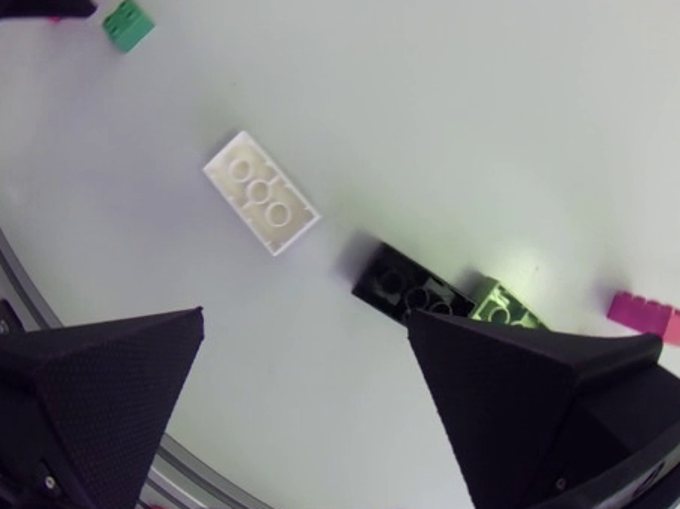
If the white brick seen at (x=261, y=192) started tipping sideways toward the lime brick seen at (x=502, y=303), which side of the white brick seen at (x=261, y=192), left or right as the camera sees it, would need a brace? right
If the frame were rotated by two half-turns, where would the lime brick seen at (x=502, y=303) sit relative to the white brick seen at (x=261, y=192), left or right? right
